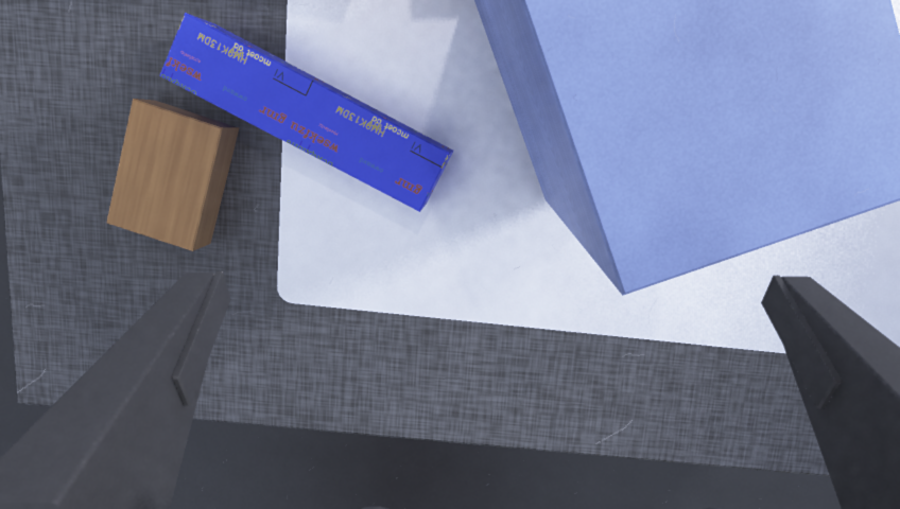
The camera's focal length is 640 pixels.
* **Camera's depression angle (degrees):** 78°
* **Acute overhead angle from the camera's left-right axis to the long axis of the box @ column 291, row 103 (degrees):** 27°
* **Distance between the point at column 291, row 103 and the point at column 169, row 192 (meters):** 0.089 m
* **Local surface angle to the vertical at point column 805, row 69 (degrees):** 90°
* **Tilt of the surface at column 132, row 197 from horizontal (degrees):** 0°
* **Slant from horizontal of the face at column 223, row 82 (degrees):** 0°
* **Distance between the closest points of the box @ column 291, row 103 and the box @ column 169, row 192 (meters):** 0.011 m
